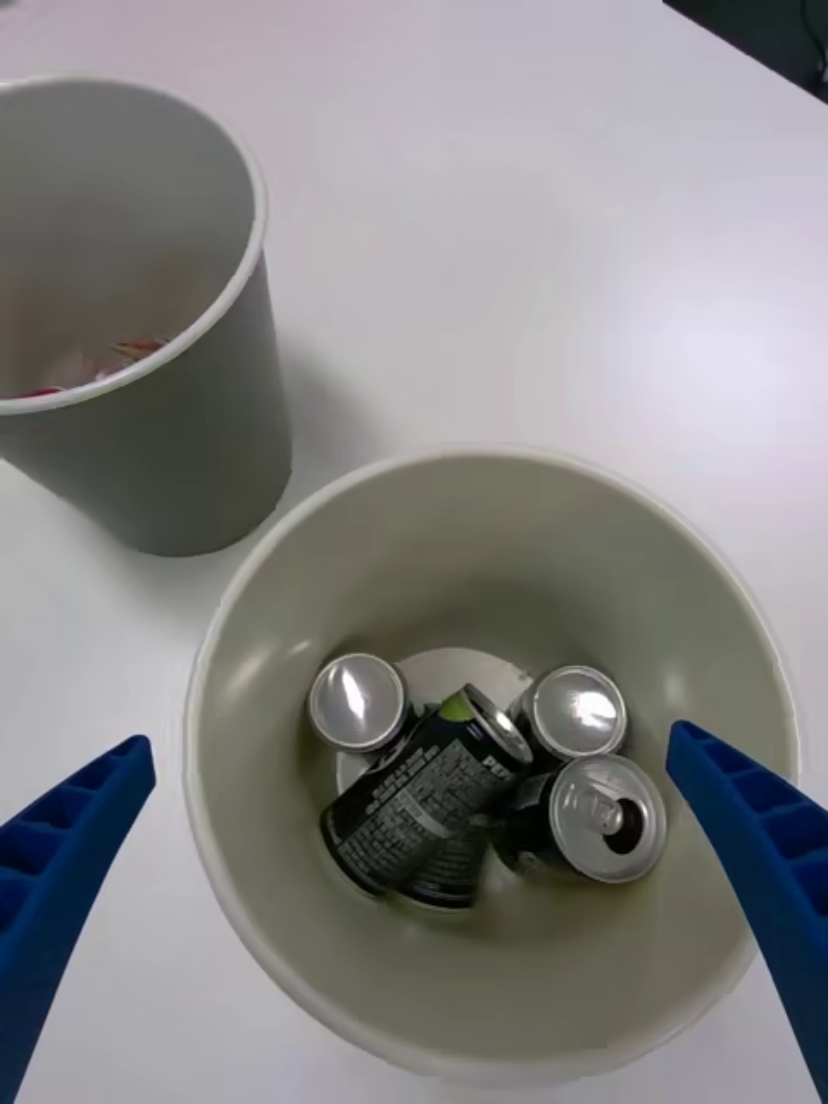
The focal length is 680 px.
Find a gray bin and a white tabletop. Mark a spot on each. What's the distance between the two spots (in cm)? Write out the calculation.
Gray bin: pixel (190, 430), depth ≈ 33.8 cm
White tabletop: pixel (568, 223), depth ≈ 60.1 cm
Difference in the image plane ≈ 34.4 cm
Depth difference = 60.1 − 33.8 = 26.3 cm
Total distance = √(difference in the image plane² + depth difference²) = √(34.4² + 26.3²) = 43.3 cm
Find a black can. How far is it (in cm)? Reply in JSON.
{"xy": [416, 802], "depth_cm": 32.1}
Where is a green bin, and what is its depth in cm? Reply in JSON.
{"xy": [278, 587], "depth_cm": 26.8}
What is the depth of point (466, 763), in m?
0.321
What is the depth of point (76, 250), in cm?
40.3
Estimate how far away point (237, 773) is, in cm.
25.6
